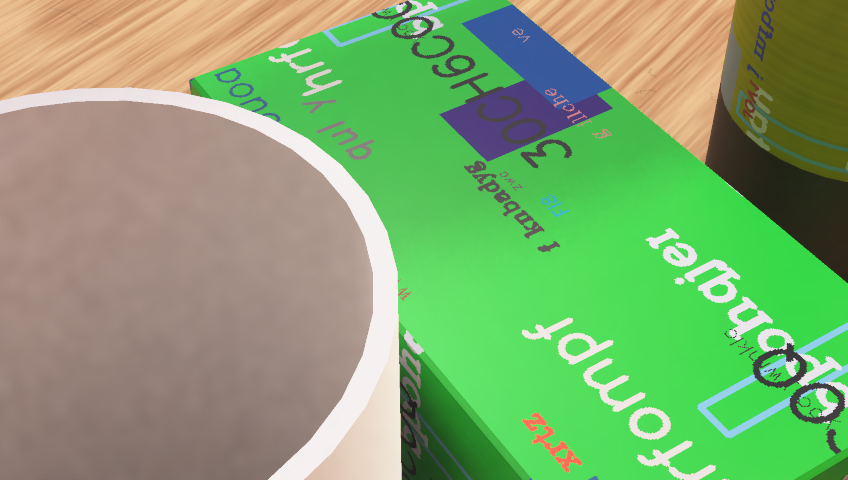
Seen from the camera, point (307,261) lies at a depth of 19.7 cm.
Straight-line distance, point (410,7) to point (251,277): 7.8 cm.
Depth comparison of point (406,476) and point (782,435): the farther is point (406,476).
The depth of point (171,386) is 23.5 cm.
